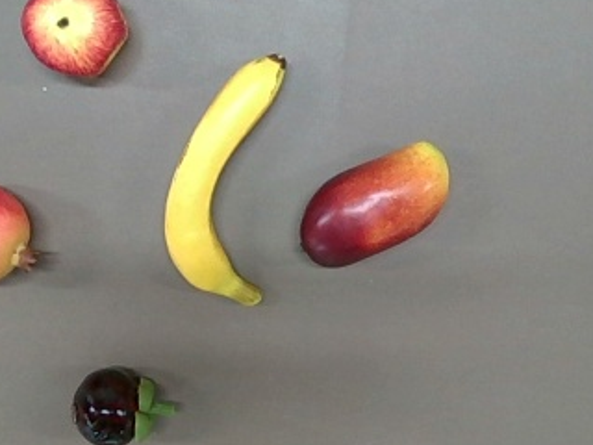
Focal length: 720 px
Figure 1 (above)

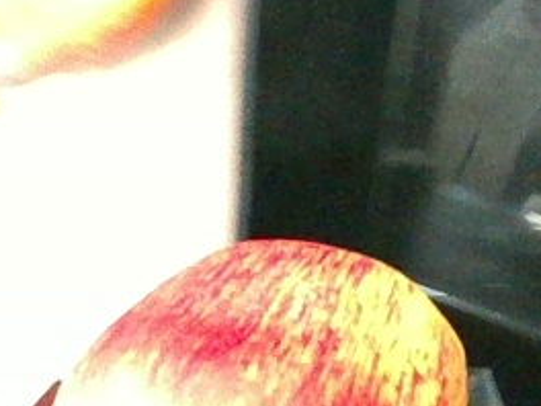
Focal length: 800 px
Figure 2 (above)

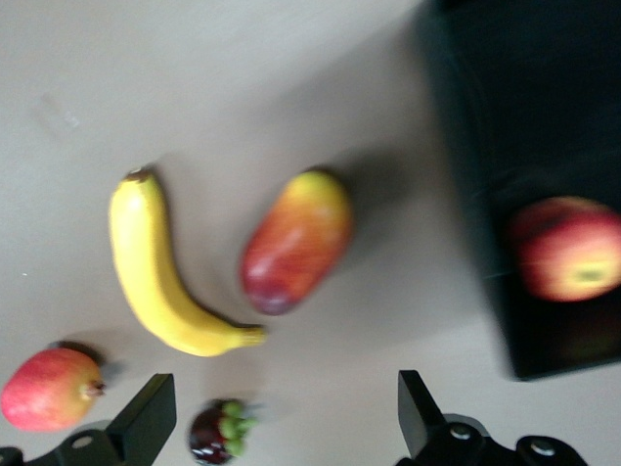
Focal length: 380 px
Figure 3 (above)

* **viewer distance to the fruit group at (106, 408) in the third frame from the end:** 52.8 cm.
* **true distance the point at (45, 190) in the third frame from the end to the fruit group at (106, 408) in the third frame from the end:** 17.5 cm.
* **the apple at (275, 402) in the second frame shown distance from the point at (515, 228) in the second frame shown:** 18.8 cm.
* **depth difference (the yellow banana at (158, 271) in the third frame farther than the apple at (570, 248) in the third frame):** 7.1 cm.
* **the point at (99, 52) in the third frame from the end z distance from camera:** 48.3 cm.
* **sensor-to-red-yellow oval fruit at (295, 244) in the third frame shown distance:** 25.8 cm.
